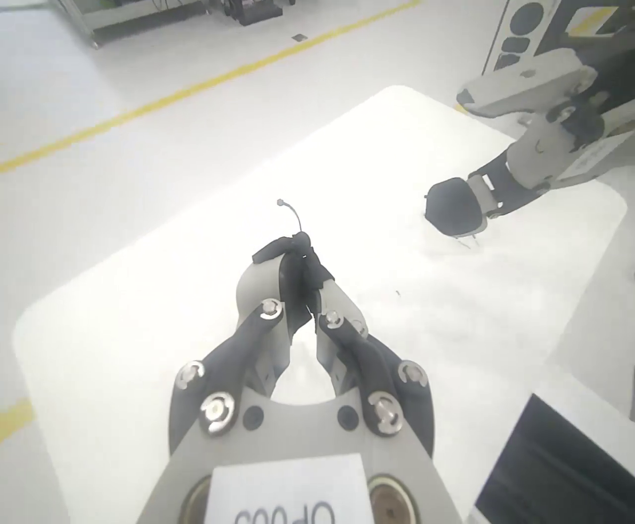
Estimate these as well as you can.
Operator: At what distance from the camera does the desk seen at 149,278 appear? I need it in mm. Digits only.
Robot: 370
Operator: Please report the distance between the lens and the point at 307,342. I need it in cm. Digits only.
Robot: 33.1
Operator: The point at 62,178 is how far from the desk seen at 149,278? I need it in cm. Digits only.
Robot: 165.0
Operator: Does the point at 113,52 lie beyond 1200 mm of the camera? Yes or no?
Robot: Yes
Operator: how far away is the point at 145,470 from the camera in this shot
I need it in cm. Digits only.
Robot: 26.7
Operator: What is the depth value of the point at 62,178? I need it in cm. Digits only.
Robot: 135.0
